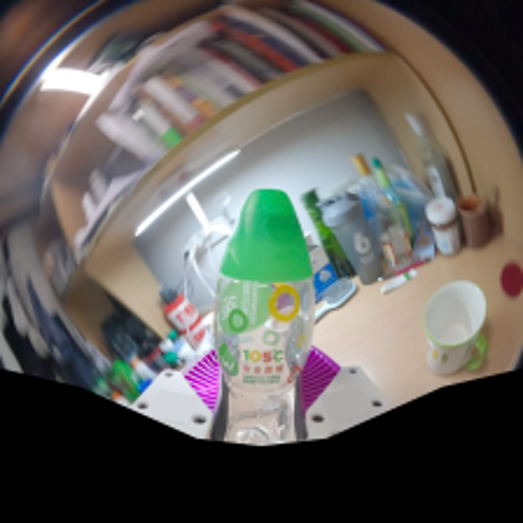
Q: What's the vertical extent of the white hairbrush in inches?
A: 1.1 inches.
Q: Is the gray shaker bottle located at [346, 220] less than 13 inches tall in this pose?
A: Yes.
